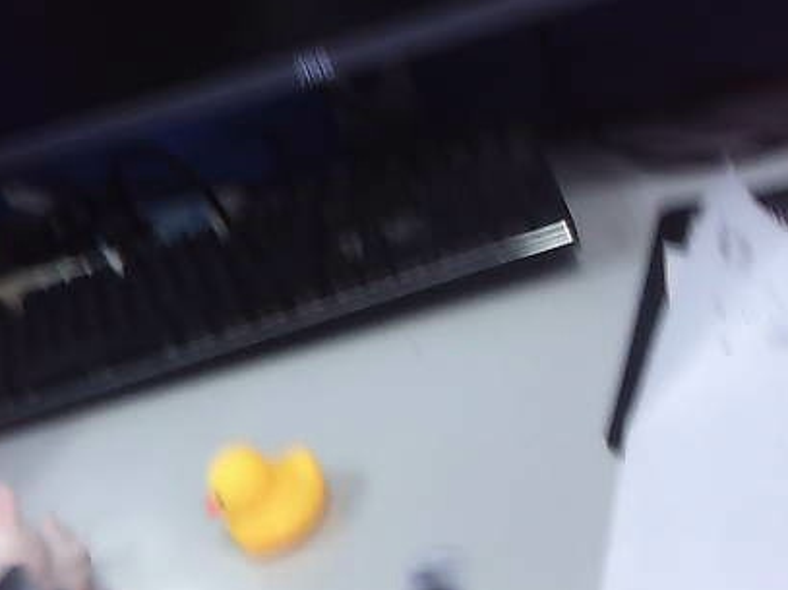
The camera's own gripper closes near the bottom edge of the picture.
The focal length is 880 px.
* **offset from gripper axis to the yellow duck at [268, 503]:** 1 cm left; 22 cm down
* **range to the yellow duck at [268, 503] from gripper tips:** 30 cm
